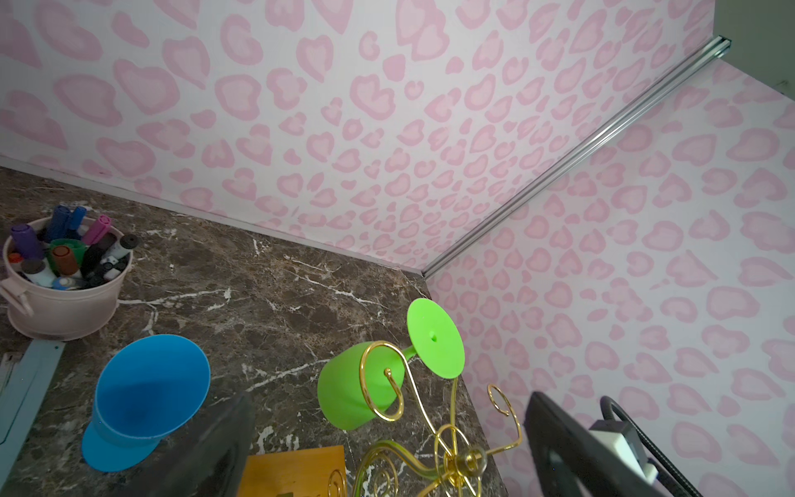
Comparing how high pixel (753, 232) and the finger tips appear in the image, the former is higher.
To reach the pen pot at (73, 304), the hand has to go left.
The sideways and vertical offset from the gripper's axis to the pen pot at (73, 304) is 34 cm to the left and 10 cm down.
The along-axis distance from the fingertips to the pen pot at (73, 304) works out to 18 cm.
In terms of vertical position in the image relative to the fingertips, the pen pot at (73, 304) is further up.
